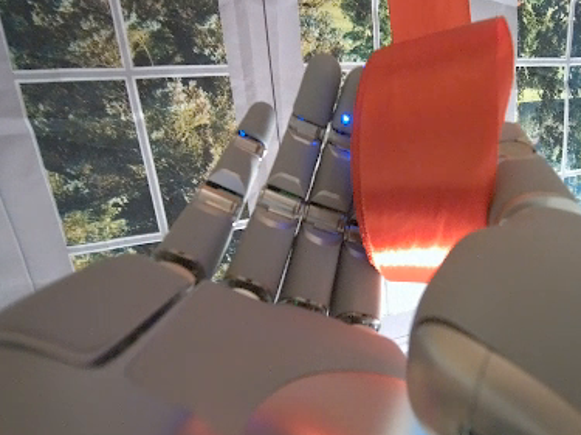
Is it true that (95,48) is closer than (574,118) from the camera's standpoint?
Yes

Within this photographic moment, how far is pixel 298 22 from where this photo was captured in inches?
19.00

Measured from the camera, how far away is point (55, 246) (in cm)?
51.5

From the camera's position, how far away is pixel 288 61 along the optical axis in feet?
1.617

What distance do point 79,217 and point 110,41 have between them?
210 millimetres

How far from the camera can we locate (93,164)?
49.4 centimetres

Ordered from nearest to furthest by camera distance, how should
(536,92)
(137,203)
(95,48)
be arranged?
(95,48) < (137,203) < (536,92)

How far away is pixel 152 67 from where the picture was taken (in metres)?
0.475

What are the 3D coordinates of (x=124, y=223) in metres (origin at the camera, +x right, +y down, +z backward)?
(-0.217, 0.008, -0.519)

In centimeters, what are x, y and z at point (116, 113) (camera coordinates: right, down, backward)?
(-21.0, -12.0, -48.2)

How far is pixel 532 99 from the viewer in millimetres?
569

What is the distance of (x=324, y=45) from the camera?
0.495 meters

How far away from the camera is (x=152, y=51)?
47.0cm

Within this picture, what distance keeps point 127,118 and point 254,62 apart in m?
0.174

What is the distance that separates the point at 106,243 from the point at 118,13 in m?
0.270

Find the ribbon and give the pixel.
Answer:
(431, 141)

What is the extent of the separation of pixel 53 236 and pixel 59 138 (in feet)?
0.387

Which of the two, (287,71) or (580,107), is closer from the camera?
(287,71)
